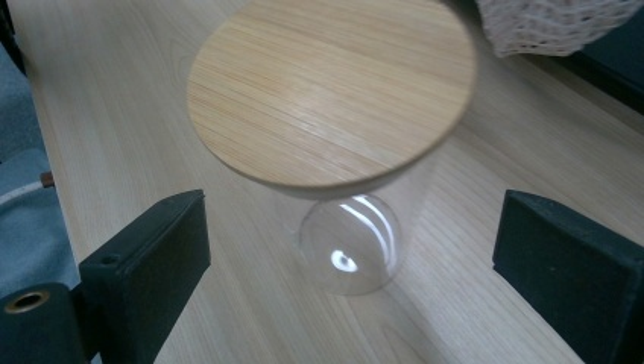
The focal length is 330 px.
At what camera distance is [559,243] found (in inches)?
2.78

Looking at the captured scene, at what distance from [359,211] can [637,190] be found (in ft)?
0.49

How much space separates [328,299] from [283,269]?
0.100 ft

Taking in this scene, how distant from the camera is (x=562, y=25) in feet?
0.56

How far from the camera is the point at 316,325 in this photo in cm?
16.7

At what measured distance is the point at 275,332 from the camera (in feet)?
0.55

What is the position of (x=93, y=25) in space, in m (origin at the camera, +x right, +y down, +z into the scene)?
(-0.229, -0.157, 0.329)

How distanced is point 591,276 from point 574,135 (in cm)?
17.3

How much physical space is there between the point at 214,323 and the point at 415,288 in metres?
0.11

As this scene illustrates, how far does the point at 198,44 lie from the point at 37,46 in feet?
0.57

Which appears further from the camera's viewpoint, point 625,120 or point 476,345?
point 625,120

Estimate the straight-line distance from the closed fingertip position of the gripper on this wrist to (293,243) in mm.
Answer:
86

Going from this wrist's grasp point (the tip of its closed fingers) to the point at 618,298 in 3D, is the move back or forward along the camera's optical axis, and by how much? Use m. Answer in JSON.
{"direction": "back", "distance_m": 0.054}

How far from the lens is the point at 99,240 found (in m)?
0.21

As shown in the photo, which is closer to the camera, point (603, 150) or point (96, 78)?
point (603, 150)

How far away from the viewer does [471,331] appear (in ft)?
0.51

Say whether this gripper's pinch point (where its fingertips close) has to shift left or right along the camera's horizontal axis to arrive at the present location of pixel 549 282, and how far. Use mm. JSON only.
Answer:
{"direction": "right", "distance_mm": 43}

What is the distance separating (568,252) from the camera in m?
0.07

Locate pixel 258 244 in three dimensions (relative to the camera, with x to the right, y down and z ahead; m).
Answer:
(-0.036, 0.037, 0.193)

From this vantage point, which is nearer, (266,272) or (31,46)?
(266,272)

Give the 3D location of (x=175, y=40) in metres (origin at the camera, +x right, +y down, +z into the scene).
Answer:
(-0.133, -0.129, 0.299)

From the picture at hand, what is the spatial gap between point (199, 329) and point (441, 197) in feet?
0.50

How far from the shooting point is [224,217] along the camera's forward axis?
204mm

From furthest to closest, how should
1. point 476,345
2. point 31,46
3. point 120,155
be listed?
1. point 31,46
2. point 120,155
3. point 476,345

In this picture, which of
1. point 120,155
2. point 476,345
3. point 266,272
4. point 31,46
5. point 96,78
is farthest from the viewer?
point 31,46

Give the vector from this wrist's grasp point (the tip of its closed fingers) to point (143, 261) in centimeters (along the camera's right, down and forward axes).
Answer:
(-4.2, 0.8, -5.1)

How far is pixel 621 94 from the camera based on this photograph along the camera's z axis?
0.663 ft
